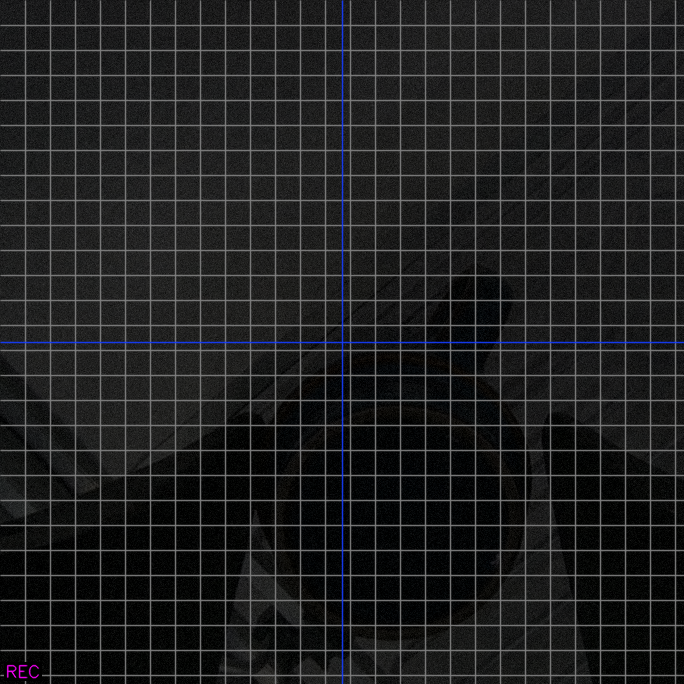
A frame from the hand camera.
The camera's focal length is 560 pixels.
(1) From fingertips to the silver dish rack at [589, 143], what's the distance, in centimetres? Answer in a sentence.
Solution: The gap is 14.6 cm.
